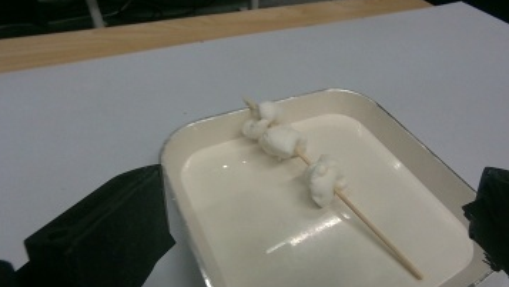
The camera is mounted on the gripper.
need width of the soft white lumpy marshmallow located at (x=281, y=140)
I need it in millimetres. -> 20 millimetres.
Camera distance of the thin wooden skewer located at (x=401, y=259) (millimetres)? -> 160 millimetres.
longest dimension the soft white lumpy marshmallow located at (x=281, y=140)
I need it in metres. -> 0.03 metres.
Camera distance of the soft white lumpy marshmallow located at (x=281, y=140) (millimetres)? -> 192 millimetres.
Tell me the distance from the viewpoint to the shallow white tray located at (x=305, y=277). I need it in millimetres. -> 150 millimetres.
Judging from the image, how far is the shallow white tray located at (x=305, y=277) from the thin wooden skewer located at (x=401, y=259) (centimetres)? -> 5 centimetres.
